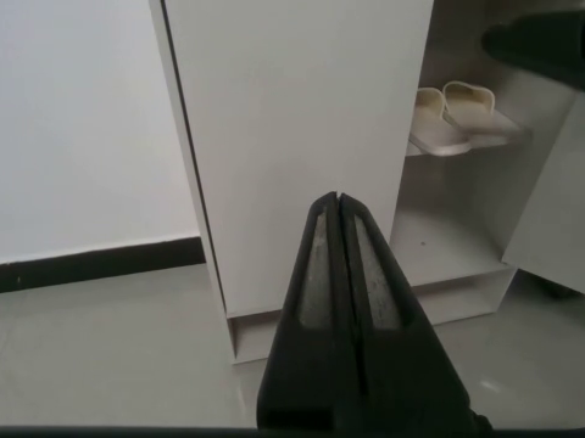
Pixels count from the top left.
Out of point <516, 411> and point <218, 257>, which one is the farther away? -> Point <516, 411>
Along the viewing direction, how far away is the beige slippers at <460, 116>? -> Approx. 26.3 in
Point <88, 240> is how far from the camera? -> Approx. 34.8 in
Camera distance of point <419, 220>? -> Approx. 33.3 in
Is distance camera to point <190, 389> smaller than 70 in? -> Yes
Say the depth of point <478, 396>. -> Approx. 28.4 in
